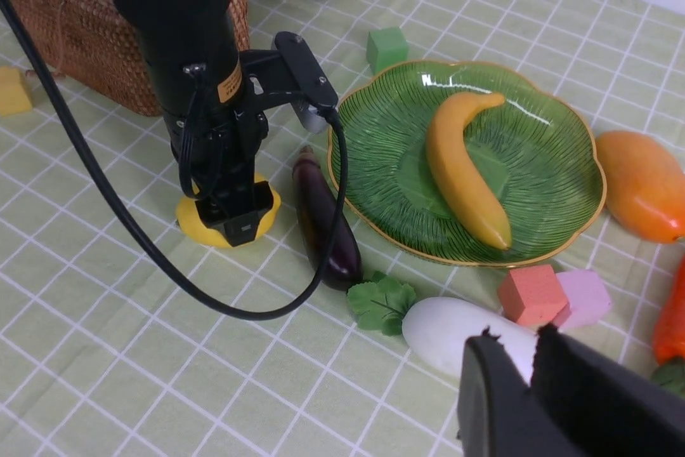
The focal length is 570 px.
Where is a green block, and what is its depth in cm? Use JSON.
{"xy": [387, 45], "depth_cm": 62.0}
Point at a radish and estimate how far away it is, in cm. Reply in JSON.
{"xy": [438, 321], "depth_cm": 42.7}
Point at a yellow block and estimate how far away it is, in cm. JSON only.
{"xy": [7, 86], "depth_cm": 58.3}
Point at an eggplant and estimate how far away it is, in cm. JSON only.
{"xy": [342, 277], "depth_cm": 46.6}
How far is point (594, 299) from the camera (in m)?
0.450
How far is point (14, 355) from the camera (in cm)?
46.2
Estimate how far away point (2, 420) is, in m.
0.434
